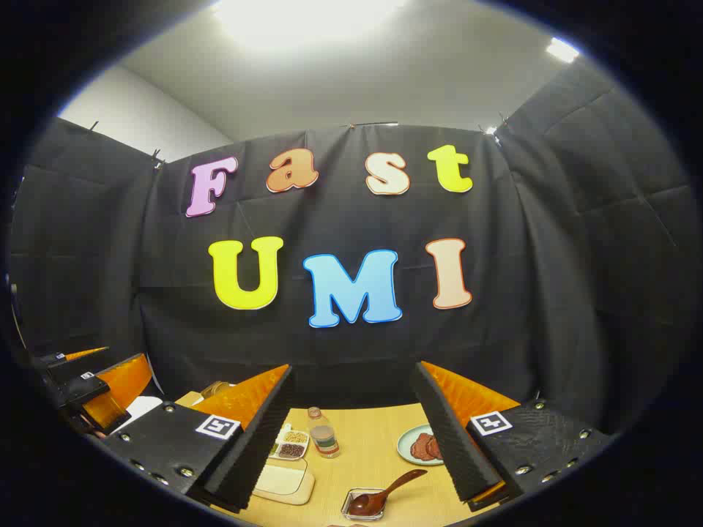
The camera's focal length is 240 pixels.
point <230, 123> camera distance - 76.2 inches.
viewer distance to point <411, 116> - 82.6 inches.
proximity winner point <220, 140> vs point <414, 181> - Point <414, 181>.
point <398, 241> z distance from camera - 36.5 inches.
